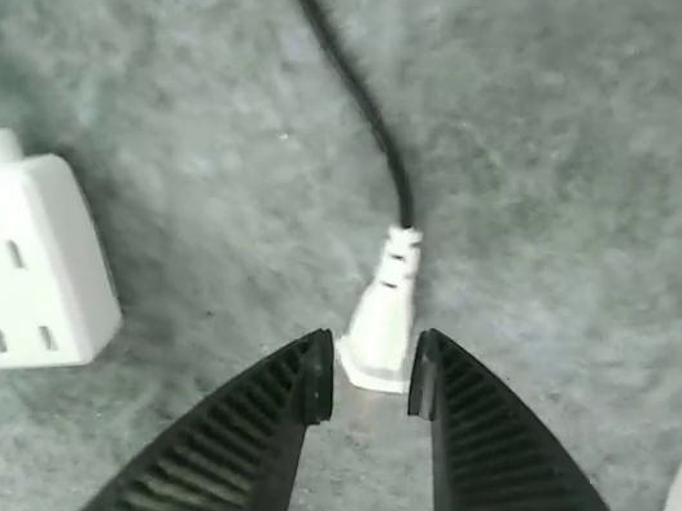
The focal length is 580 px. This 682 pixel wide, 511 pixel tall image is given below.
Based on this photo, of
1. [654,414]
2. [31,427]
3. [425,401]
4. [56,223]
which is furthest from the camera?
[31,427]

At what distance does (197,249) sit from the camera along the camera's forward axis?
0.152 metres

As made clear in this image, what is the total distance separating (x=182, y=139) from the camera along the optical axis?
0.141 meters

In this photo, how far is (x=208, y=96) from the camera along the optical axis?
13.7 cm

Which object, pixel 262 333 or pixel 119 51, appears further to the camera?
pixel 262 333

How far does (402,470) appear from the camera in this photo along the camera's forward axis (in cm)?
17.4

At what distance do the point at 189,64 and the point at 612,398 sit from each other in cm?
13.8

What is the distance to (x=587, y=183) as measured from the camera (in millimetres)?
135

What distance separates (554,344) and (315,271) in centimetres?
6.6

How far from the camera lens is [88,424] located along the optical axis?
0.585ft

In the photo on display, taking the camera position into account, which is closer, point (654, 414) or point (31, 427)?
point (654, 414)

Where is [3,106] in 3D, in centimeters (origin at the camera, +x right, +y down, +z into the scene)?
(-7.9, -3.5, 14.3)

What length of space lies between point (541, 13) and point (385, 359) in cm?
8.8

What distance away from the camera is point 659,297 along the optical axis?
0.473 feet

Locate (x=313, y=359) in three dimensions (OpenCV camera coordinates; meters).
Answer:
(-0.006, 0.022, 0.122)

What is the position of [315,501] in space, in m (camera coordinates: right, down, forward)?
(-0.008, 0.076, 0.182)

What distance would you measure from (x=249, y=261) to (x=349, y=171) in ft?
0.116

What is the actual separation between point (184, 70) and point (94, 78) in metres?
0.021

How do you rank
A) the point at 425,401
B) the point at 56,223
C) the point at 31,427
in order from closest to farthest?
the point at 425,401, the point at 56,223, the point at 31,427

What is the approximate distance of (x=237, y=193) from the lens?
0.145m

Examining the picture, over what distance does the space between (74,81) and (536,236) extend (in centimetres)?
11.4

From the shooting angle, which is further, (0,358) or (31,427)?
(31,427)

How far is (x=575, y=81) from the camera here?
0.127 m
